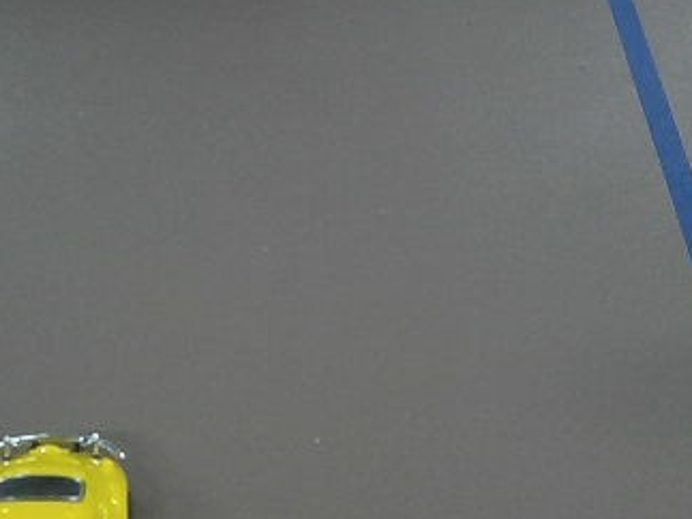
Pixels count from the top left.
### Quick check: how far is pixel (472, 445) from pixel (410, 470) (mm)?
20

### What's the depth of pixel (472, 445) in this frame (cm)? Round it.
29

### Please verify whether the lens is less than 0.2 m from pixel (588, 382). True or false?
false

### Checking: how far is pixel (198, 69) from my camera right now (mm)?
373

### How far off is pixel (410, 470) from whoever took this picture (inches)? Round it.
11

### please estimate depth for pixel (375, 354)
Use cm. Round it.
31

